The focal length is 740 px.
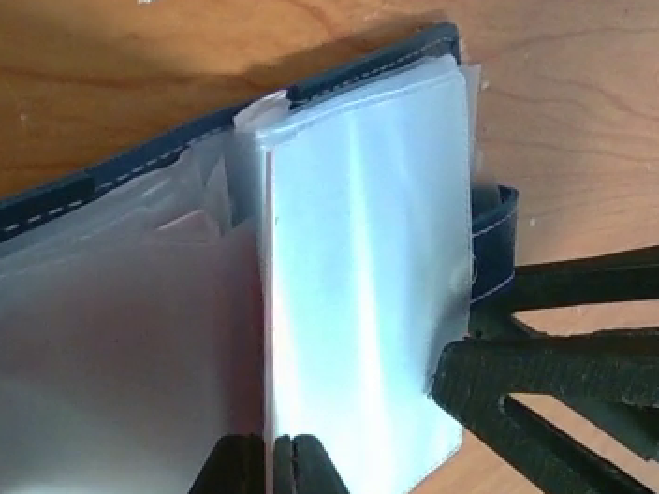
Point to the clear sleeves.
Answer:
[364, 268]

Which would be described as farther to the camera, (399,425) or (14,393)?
(399,425)

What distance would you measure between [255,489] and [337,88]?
0.080 metres

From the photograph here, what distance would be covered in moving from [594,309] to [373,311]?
19.5cm

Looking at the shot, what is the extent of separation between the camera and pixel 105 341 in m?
0.103

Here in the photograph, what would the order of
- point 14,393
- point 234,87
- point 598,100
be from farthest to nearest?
point 598,100 → point 234,87 → point 14,393

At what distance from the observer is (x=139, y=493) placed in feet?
0.374

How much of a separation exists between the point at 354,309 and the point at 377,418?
2.9 cm

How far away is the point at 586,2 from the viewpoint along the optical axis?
0.230m

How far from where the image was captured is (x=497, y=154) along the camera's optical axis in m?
0.205

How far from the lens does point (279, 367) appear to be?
0.126 m

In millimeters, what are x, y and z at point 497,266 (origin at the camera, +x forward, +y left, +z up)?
(187, -41, -5)

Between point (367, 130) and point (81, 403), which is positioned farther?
point (367, 130)

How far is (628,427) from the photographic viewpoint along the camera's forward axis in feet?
0.657

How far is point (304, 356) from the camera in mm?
132

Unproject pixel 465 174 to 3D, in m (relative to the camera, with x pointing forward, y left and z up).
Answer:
(0.159, -0.028, 0.015)

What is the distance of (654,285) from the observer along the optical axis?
0.619 feet

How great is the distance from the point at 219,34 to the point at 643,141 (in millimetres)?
244
